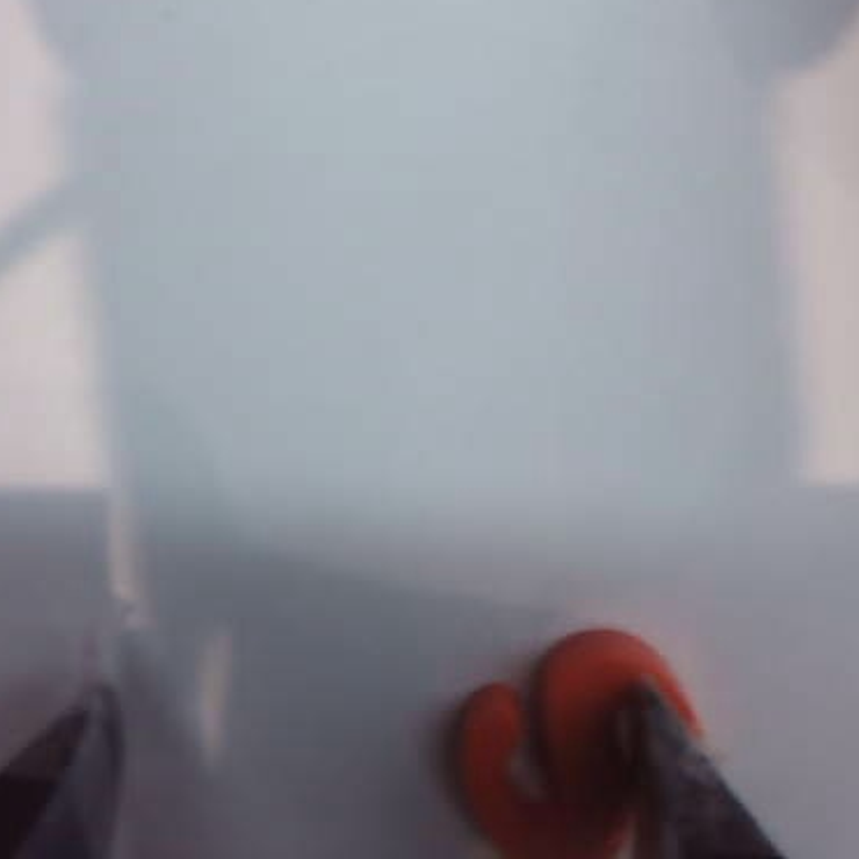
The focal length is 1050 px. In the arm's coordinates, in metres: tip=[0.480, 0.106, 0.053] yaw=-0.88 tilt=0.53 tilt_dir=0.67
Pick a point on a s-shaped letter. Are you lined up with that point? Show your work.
S-shaped letter: at (560, 751)
Going straight down, the gripper lands at: (381, 659)
Error right in the picture ≈ 0.018 m
Error up in the picture ≈ -0.007 m
Picture right, in the arm's axes = (cos(yaw), sin(yaw)) = (cos(-0.88), sin(-0.88)) = (0.637, -0.771)
Picture up, in the arm's axes = (-sin(yaw), cos(yaw)) = (0.771, 0.637)
Move = error right × picture right + error up × picture up = 0.018 × (0.637, -0.771) + (-0.007) × (0.771, 0.637) = (0.006, -0.018) m
Target = tip + move = (0.480, 0.106) + (0.006, -0.018) = (0.486, 0.088) m
Length of the move = √(0.006² + (-0.018)²) = 0.019 m
Lined up (within 0.02 m)? 0.019 < 0.02, so yes
